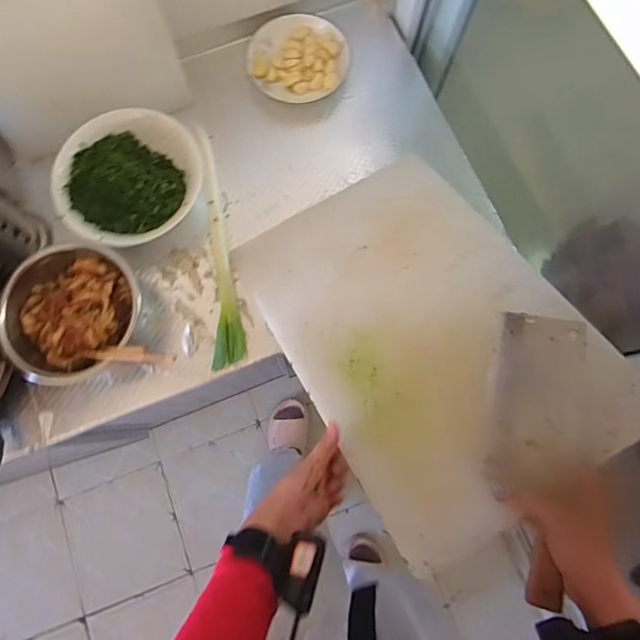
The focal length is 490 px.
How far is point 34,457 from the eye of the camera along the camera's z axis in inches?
56.97

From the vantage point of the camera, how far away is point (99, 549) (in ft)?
4.708

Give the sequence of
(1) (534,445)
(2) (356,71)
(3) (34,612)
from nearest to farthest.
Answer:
1. (1) (534,445)
2. (2) (356,71)
3. (3) (34,612)

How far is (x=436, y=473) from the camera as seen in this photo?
59.1 cm

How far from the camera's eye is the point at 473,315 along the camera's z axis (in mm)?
668

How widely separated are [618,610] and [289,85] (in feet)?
2.648

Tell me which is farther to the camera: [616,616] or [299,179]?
[299,179]

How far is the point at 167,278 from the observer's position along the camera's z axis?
757mm

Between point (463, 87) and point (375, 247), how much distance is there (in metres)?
0.389

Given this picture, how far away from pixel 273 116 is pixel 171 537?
1.204 meters

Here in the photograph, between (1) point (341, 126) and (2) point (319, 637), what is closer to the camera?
(2) point (319, 637)

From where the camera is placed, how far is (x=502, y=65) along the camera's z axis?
79.8cm

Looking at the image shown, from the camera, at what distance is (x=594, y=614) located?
0.498 m

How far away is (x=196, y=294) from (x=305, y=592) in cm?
43.6

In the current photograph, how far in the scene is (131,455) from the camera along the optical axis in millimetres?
1449

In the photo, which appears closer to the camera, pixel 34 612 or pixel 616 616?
pixel 616 616

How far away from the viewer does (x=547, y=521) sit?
0.537 m

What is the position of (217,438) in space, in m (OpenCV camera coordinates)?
(-0.309, 0.350, 1.480)

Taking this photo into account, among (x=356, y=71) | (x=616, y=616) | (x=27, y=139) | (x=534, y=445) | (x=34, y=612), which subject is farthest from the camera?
(x=34, y=612)

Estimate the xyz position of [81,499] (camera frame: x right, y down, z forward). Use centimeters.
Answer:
(-70.8, 52.9, 145.6)

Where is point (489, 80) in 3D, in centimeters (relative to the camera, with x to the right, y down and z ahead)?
(28.4, -40.4, 82.0)

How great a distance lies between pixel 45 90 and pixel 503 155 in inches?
28.77

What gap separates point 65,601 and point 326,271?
1.332m
